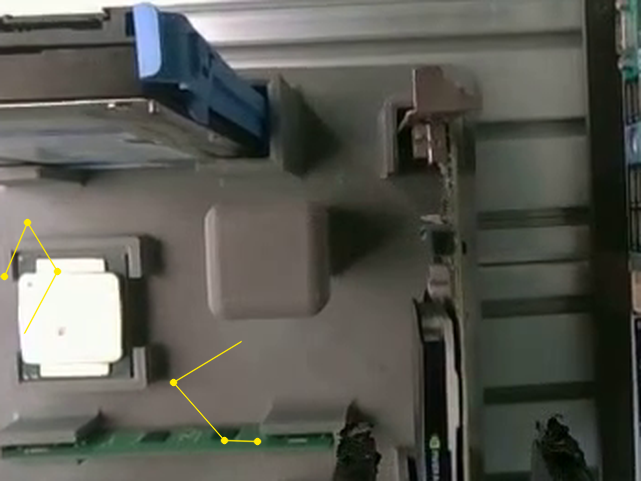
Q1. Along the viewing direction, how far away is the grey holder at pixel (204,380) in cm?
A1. The scene depth at the grey holder at pixel (204,380) is 32.8 centimeters.

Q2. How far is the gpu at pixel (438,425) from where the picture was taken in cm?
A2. The depth of the gpu at pixel (438,425) is 24.2 centimeters.

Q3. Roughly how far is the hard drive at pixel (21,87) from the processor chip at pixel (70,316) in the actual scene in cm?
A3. The distance separating the hard drive at pixel (21,87) and the processor chip at pixel (70,316) is roughly 15.9 centimeters.

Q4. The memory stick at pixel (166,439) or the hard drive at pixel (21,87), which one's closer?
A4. Checking the hard drive at pixel (21,87) against the memory stick at pixel (166,439), the one with less depth is the hard drive.

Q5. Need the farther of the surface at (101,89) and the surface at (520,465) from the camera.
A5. Checking the surface at (101,89) against the surface at (520,465), the farther from the camera turns out to be the surface at (520,465).

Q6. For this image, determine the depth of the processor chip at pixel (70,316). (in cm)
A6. By my estimate, the processor chip at pixel (70,316) is 31.6 centimeters from the camera.

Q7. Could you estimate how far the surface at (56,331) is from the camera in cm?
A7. From the lens, the surface at (56,331) is about 31.6 centimeters away.

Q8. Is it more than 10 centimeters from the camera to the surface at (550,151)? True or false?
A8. true

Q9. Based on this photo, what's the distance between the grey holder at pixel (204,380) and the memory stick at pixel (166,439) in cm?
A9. Going straight from the grey holder at pixel (204,380) to the memory stick at pixel (166,439) covers 2.9 centimeters.

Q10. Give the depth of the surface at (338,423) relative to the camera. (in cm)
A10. The surface at (338,423) is at a depth of 29.9 centimeters.

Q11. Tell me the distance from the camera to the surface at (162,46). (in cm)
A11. In this image, the depth of the surface at (162,46) is roughly 16.3 centimeters.

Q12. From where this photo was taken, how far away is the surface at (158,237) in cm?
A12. In this image, the depth of the surface at (158,237) is roughly 32.7 centimeters.

